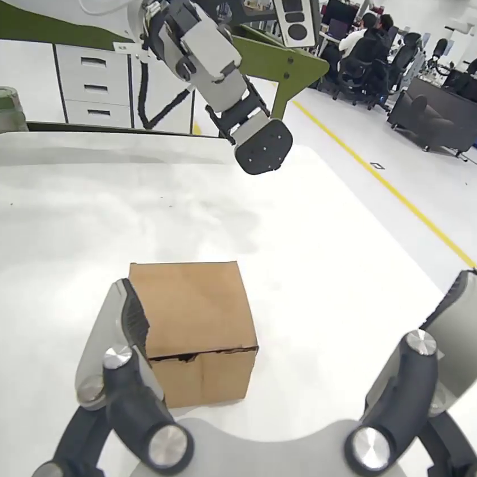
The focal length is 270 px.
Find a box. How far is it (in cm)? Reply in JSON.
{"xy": [201, 348], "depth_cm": 16.0}
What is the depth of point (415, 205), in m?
2.229
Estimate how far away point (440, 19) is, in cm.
466.6
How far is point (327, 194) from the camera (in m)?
0.495
